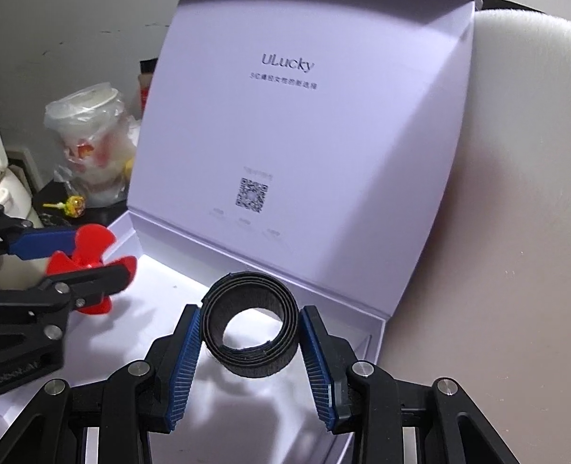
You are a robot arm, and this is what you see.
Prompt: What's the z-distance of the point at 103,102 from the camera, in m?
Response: Somewhere near 0.242 meters.

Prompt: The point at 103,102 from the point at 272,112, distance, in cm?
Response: I'd say 20.4 centimeters.

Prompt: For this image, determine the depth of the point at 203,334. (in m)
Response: Roughly 0.106 meters.

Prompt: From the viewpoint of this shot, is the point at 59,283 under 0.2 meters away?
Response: yep

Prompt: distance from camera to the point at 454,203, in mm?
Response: It's roughly 145 millimeters from the lens.

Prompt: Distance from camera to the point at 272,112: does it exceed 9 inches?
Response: nope

